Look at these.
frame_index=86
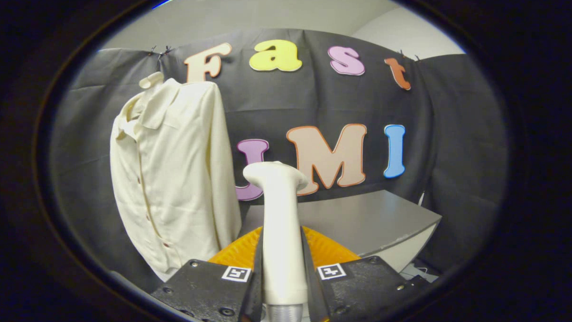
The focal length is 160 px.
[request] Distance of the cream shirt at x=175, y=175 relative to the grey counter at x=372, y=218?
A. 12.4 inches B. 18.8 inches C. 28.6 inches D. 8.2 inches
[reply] B. 18.8 inches
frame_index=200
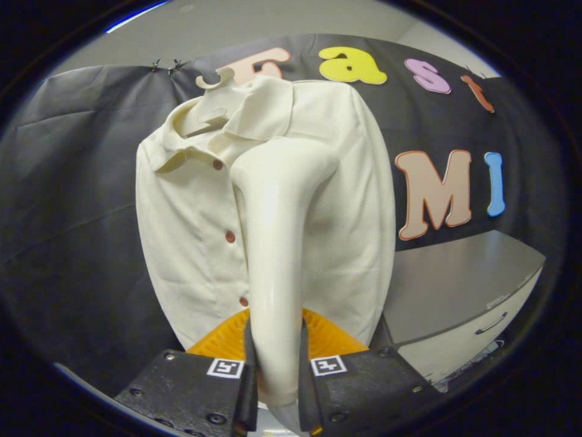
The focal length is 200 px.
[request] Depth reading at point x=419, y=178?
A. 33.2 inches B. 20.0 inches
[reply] B. 20.0 inches
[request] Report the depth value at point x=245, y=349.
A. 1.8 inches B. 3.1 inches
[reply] B. 3.1 inches
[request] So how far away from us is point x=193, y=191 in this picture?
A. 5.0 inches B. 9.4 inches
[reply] B. 9.4 inches
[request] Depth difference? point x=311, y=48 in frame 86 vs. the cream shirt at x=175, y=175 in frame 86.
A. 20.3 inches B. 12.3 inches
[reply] B. 12.3 inches
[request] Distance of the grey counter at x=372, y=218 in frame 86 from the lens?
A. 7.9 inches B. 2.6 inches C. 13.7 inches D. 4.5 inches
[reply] C. 13.7 inches
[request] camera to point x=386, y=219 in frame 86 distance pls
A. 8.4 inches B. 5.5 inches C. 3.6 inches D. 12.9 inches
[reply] D. 12.9 inches
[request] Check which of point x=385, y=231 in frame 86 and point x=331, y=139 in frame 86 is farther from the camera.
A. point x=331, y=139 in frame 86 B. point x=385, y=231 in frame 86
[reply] A. point x=331, y=139 in frame 86
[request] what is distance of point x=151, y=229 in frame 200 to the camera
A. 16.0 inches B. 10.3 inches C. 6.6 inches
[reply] B. 10.3 inches
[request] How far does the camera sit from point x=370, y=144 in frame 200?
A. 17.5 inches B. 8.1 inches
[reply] B. 8.1 inches
